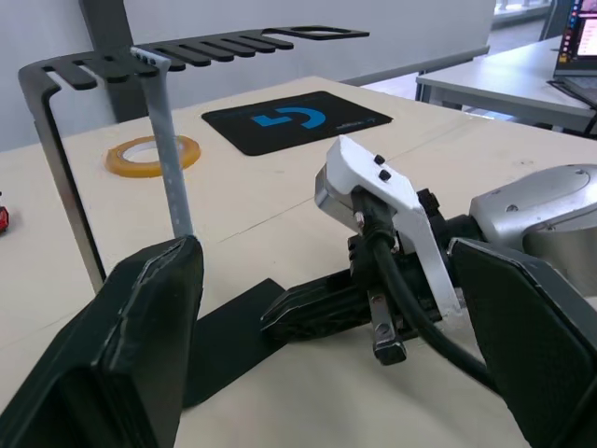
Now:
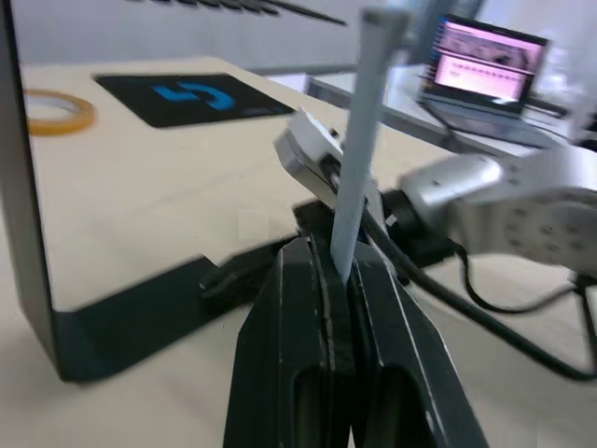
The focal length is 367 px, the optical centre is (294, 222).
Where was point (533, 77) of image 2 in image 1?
out of view
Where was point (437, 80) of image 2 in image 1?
[581, 51]
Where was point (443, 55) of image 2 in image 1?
[588, 20]
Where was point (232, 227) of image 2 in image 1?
[308, 252]
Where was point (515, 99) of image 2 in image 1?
out of view
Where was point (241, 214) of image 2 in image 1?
[319, 237]
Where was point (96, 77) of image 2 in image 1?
[202, 115]
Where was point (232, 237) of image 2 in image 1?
[307, 263]
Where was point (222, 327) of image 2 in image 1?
[283, 360]
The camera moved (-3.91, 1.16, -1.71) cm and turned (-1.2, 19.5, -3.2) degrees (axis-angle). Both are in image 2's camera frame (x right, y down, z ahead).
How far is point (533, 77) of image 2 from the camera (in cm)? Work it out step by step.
Match in image 1: out of view, so can't triangulate
Estimated depth ≈ 104.5 cm
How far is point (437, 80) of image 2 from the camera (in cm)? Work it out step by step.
Match in image 1: (581, 51)
Lens distortion: too large to triangulate
Estimated depth ≈ 106.4 cm
